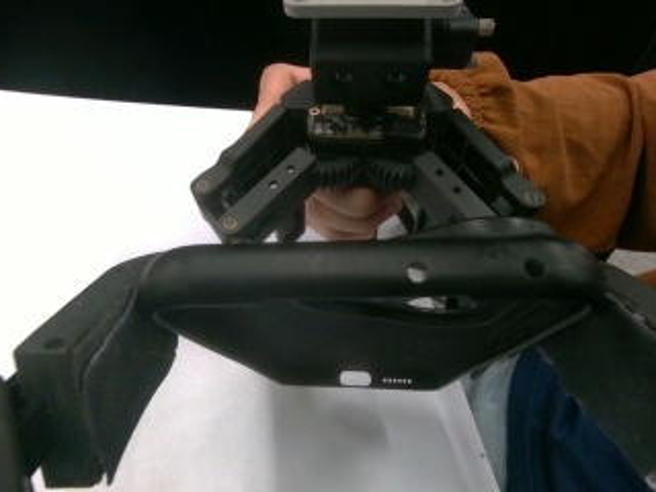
If I'm looking through this camera, how far away is the spot at pixel 42,142? Tell me briefly.
=> About 40.2 cm from the camera.
The spot at pixel 622,318 or the spot at pixel 13,101: which one is nearer the camera? Tell me briefly.
=> That would be the spot at pixel 622,318.
What's the depth of the spot at pixel 443,445 in this frame? Tell me briefly.
=> Roughly 22.9 cm.
How far off is the spot at pixel 570,251 from whoever took this picture? Tell me briefly.
=> Depth: 7.5 cm.
Estimate the camera's range to the spot at pixel 130,208. Tell me briefly.
=> Somewhere near 34.6 cm.
distance camera the spot at pixel 271,363
Tell me briefly.
=> About 9.6 cm.
